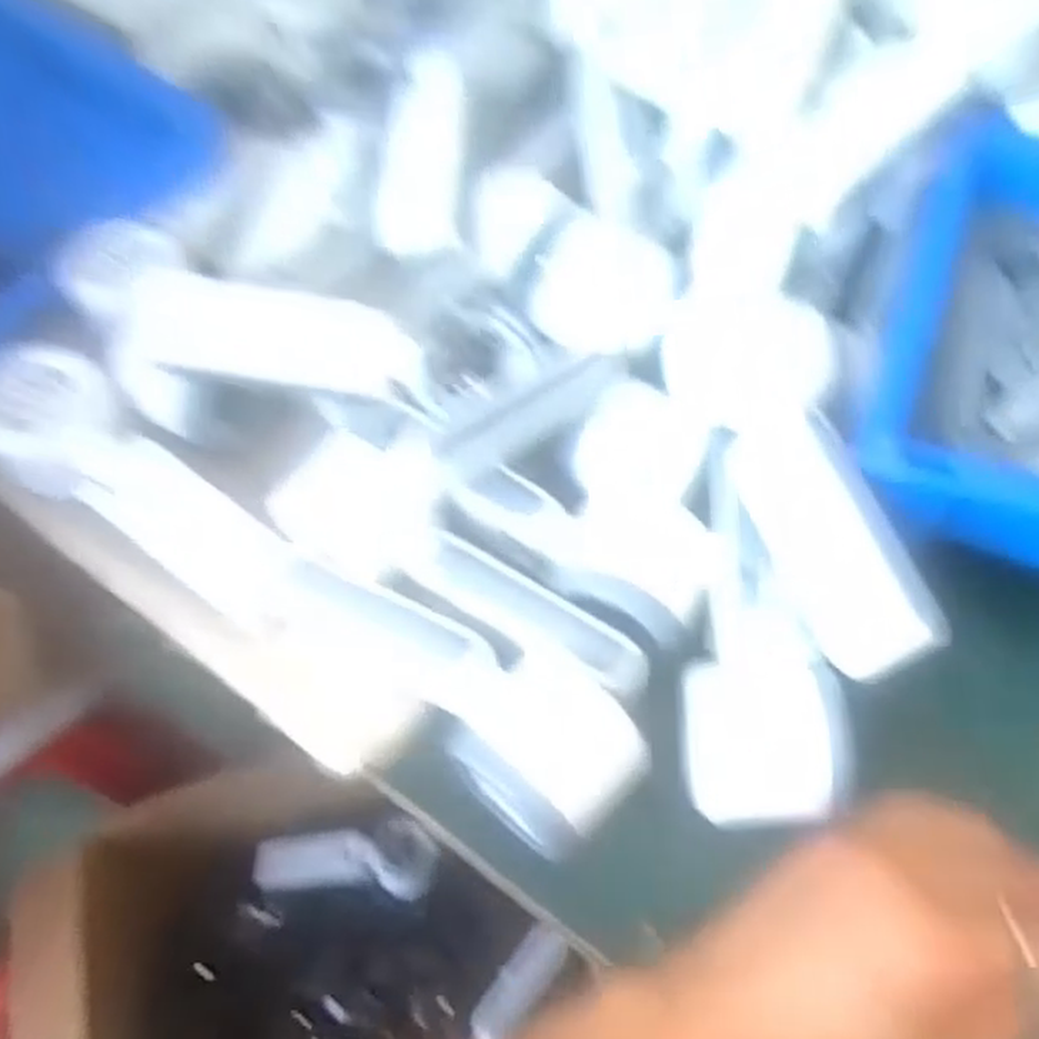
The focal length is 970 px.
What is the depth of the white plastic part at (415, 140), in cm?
49.1
